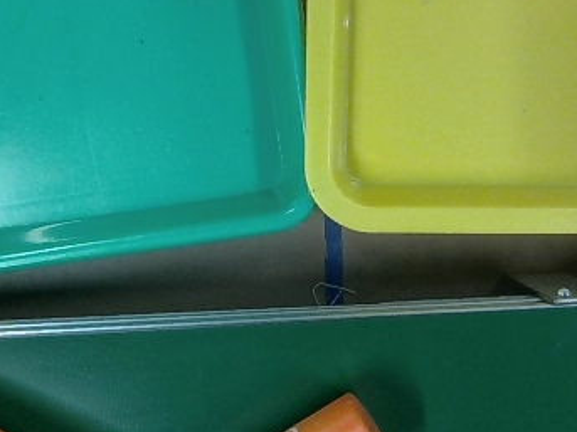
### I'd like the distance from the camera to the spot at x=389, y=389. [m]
About 0.389 meters

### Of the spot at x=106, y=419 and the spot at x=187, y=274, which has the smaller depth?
The spot at x=106, y=419

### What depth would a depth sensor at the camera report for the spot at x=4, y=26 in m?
About 0.422 meters

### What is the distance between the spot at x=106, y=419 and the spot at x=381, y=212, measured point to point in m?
About 0.176 meters

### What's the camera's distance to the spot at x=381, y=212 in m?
About 0.416 meters

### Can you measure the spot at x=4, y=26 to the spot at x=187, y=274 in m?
About 0.169 meters

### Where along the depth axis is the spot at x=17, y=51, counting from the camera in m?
About 0.424 meters

